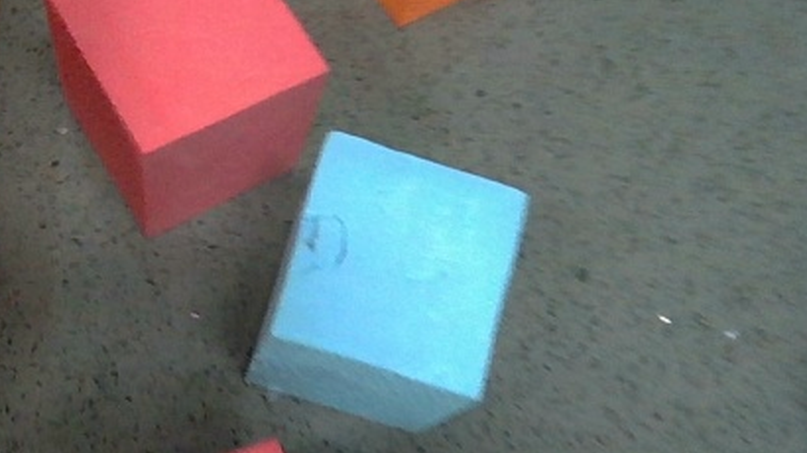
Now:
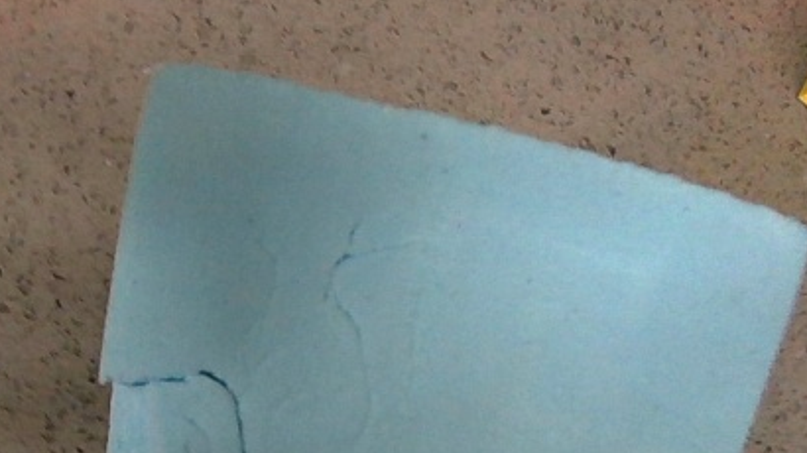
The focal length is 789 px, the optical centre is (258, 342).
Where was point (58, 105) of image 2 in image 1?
[508, 115]
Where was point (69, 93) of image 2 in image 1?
[515, 108]
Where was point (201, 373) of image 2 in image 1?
out of view
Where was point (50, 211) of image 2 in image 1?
hidden
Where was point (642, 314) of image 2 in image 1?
out of view
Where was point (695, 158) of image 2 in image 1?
out of view
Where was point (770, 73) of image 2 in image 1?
out of view
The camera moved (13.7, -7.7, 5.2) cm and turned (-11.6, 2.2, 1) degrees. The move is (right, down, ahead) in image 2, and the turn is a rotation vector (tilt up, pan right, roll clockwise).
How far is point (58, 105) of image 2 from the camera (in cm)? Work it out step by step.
Same point in image 1: (508, 115)
Lens distortion: small
Without the rotation = (508, 115) rotated by (11.6, -2.2, -1) degrees = (489, -72)
Disparity in x = 489 - 58 = 431 px
Pixels from centre = 489 - 258 = 231 px
Depth = (focal length × move right - pixels from centre × move ahead) / disparity = (789 × 13.7 - 231 × 5.2) / 431 = (10809.3 - 1201.2) / 431 = 9608.1 / 431 = 22.3 cm
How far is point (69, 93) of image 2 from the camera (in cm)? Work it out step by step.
Same point in image 1: (515, 108)
Lens distortion: small
Without the rotation = (515, 108) rotated by (11.6, -2.2, -1) degrees = (497, -80)
Disparity in x = 497 - 69 = 428 px
Pixels from centre = 497 - 258 = 239 px
Depth = (focal length × move right - pixels from centre × move ahead) / disparity = (789 × 13.7 - 239 × 5.2) / 428 = (10809.3 - 1242.8) / 428 = 9566.5 / 428 = 22.4 cm
